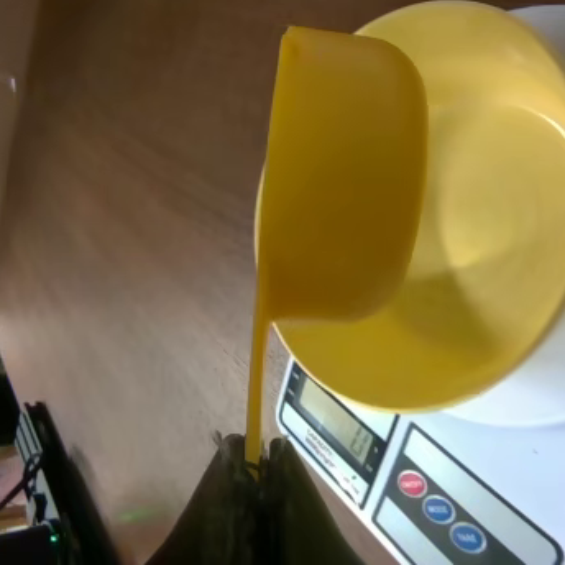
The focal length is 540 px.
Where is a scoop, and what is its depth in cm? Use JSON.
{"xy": [344, 173], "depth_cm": 9.2}
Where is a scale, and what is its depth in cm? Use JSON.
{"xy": [505, 480], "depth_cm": 18.6}
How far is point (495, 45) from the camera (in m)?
0.144
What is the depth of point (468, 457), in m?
0.197
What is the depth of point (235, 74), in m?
0.374
